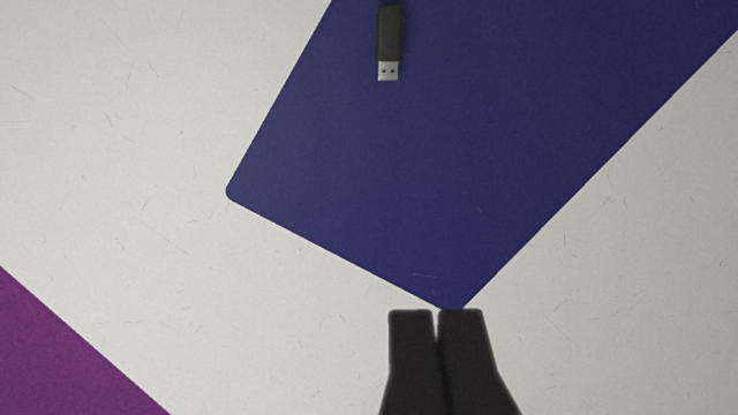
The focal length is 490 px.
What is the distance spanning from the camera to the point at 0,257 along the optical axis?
386 mm

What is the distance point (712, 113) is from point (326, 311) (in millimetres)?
310

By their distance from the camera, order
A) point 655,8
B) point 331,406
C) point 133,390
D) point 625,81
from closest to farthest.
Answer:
1. point 655,8
2. point 625,81
3. point 331,406
4. point 133,390

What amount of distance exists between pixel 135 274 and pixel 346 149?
0.20 metres

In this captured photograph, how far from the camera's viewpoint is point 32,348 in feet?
4.74

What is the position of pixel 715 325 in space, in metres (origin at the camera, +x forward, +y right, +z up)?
(0.413, 0.290, -0.099)

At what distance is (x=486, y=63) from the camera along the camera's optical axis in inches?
12.01

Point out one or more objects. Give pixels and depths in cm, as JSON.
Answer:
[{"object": "USB stick", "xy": [389, 40], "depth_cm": 29.0}]

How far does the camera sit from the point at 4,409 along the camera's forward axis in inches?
62.53

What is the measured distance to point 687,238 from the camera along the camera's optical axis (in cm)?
36.9

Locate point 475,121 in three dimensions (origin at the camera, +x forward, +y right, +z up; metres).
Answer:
(0.324, 0.070, 0.056)

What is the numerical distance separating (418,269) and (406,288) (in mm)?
21

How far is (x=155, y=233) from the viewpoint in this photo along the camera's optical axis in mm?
372

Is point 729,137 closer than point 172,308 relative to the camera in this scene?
Yes

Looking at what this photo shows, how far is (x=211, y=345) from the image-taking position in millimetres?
432

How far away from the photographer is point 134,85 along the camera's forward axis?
0.32m

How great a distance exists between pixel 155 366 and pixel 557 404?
373 mm

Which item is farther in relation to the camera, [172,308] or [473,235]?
[172,308]
